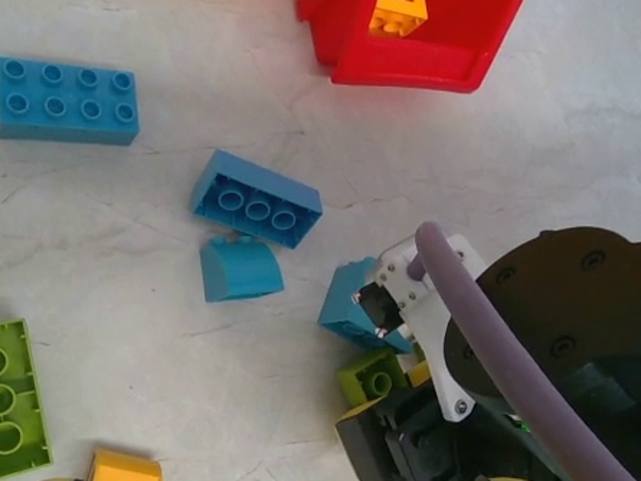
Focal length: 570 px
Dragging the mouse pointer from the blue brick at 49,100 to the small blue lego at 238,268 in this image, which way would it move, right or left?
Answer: right
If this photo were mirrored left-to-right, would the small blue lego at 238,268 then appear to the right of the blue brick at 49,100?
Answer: no
